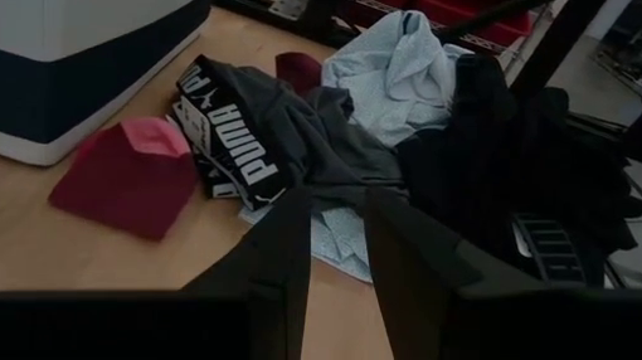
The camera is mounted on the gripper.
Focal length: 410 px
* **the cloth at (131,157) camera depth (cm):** 29.8
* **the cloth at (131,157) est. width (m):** 0.085
